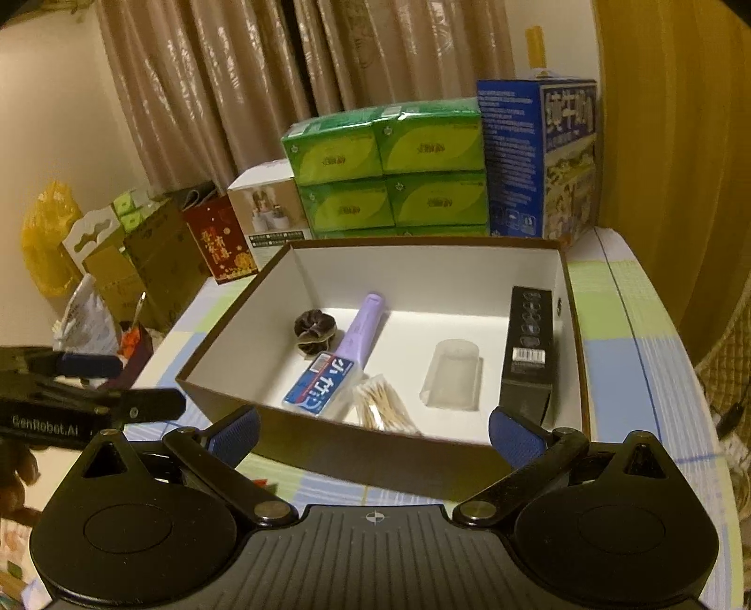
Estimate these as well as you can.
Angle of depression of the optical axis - 39°
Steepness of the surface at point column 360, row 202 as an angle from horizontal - 89°
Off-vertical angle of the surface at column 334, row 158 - 3°
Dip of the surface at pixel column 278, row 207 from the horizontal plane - 90°
